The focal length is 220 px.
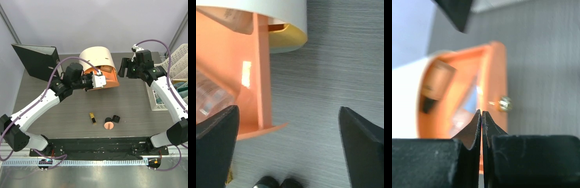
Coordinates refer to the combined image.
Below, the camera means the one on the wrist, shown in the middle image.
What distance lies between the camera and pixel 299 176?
405 mm

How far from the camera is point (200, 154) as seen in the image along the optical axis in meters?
0.092

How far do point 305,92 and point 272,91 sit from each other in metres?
0.062

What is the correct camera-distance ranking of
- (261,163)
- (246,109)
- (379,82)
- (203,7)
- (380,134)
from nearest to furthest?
1. (380,134)
2. (203,7)
3. (246,109)
4. (379,82)
5. (261,163)

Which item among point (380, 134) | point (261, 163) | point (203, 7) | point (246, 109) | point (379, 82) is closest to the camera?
point (380, 134)

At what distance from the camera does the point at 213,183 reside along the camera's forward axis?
10.7 centimetres

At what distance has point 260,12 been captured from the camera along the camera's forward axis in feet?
0.601

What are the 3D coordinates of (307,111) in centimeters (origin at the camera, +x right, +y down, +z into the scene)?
(3.0, 3.0, 39.2)

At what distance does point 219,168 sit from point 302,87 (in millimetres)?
288

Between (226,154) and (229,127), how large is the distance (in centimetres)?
1.5

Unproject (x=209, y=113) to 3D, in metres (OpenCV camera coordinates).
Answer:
(-0.074, 0.018, 0.204)

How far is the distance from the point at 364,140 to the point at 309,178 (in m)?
0.326

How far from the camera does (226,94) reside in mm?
218

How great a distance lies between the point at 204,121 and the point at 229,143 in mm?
25

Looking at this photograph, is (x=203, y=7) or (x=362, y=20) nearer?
(x=203, y=7)

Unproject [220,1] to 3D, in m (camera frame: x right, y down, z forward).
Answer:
(-0.054, -0.071, 0.167)

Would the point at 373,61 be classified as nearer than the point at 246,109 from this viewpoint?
No

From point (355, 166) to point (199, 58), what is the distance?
0.197 m

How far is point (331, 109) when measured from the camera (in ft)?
1.243

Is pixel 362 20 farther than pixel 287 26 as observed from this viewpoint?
Yes

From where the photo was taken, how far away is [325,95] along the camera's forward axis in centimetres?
38.0

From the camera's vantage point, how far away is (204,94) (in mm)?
208

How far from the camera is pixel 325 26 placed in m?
0.372
